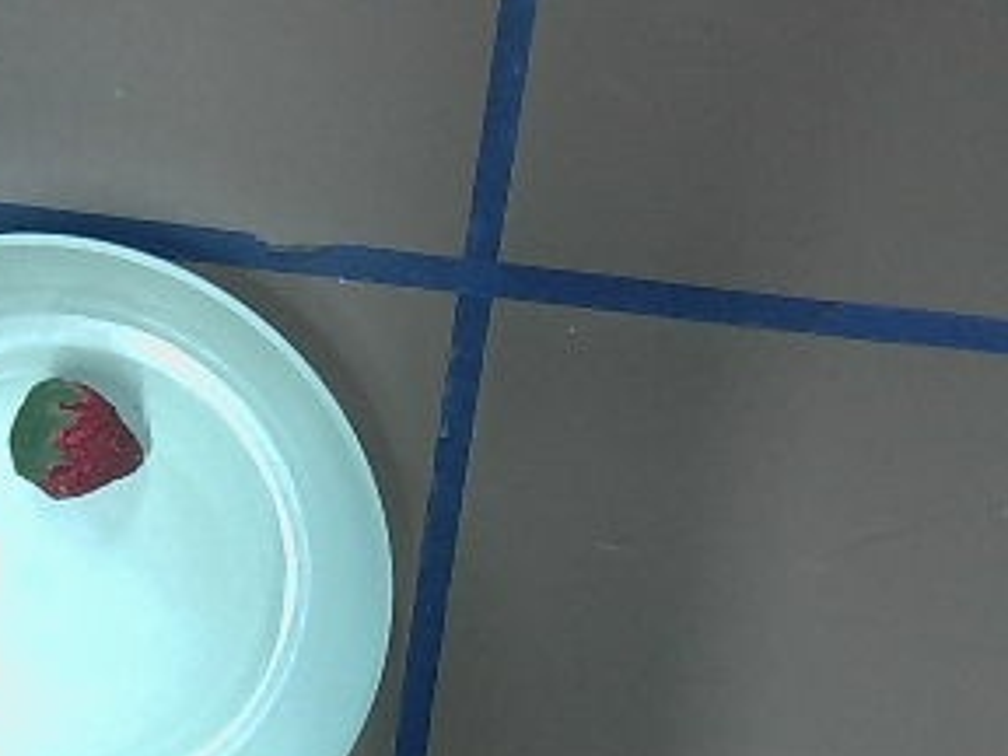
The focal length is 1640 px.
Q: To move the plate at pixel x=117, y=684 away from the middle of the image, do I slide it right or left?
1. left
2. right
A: 1. left
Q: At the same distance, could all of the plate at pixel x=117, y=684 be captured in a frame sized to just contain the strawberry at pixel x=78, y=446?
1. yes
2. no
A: 2. no
